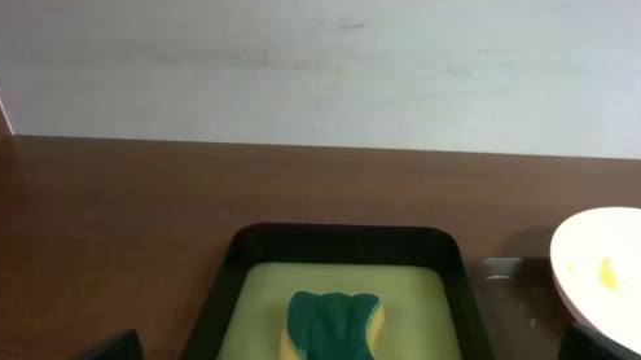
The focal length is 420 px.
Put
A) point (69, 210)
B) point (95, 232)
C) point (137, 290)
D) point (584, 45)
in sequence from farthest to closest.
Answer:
point (584, 45) → point (69, 210) → point (95, 232) → point (137, 290)

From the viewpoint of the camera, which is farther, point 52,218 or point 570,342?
point 52,218

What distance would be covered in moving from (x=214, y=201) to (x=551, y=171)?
1.467 feet

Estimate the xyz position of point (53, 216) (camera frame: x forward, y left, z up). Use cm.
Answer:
(47.8, 29.0, -4.1)

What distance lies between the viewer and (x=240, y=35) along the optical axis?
590mm

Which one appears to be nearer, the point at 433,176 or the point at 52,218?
the point at 52,218

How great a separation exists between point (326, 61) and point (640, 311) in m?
0.459

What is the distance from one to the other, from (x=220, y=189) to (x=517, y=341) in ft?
1.210

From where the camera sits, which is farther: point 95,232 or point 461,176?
point 461,176

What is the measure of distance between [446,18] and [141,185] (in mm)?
440

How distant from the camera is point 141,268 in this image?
0.393 metres

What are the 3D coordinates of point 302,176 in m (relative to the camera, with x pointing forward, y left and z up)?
(0.552, 0.022, 0.004)

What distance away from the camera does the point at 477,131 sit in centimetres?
60.4

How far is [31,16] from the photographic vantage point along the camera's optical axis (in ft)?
2.032

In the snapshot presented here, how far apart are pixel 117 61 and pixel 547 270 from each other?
0.617 metres

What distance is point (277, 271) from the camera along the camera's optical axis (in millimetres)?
378

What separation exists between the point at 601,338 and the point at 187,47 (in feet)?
2.036

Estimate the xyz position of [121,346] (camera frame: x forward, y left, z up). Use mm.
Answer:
(88, 41, -34)

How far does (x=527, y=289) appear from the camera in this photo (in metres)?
0.348

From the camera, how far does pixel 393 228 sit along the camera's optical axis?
0.370 metres

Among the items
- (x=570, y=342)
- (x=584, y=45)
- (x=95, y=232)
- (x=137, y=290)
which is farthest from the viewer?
(x=584, y=45)

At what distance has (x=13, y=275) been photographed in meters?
0.389

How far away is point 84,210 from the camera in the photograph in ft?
1.602
